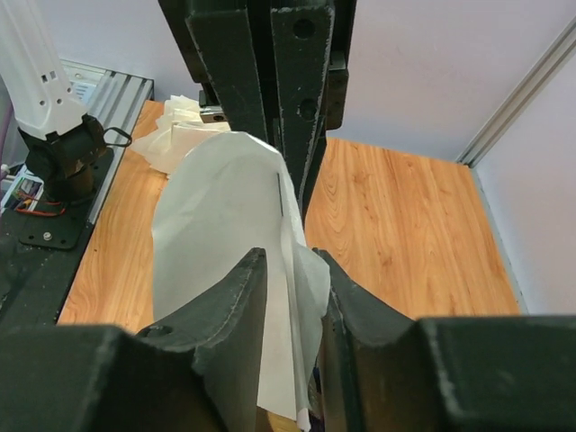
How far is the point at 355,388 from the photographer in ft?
0.204

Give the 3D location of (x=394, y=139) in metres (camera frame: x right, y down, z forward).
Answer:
(0.243, -0.175, 0.875)

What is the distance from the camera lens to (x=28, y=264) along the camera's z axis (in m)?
0.506

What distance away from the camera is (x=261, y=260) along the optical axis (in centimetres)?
13.3

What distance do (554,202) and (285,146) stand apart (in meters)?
0.686

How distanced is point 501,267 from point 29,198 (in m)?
0.797

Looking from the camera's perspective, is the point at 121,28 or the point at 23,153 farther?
the point at 121,28

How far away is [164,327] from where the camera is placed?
7.7 cm

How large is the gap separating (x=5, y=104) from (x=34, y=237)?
0.938ft

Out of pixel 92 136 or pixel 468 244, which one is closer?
pixel 92 136

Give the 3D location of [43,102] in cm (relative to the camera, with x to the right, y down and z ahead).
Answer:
(-27.1, -12.6, 42.8)

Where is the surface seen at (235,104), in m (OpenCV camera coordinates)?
(-0.021, -0.045, 0.156)

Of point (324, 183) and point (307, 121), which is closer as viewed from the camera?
point (307, 121)

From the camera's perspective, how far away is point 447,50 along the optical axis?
710 mm

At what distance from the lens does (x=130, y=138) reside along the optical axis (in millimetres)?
669

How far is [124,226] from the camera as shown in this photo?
57.7cm

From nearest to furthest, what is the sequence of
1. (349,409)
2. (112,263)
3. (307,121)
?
(349,409) → (307,121) → (112,263)

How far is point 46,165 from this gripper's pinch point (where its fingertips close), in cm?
45.0

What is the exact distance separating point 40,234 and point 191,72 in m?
0.471

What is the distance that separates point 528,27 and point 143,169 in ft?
2.352

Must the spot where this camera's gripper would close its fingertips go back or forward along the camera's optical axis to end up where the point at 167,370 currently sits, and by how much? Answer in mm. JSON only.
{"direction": "back", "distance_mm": 103}

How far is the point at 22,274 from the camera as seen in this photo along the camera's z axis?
19.50 inches

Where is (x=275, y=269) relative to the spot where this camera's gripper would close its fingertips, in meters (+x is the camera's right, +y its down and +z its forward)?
(-0.001, 0.004, 0.001)

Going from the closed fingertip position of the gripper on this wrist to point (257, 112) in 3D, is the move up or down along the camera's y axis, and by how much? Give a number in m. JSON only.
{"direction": "up", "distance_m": 0.059}

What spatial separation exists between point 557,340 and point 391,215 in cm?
71.0

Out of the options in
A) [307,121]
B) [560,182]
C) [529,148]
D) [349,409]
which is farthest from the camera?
[529,148]

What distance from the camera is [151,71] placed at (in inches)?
30.30
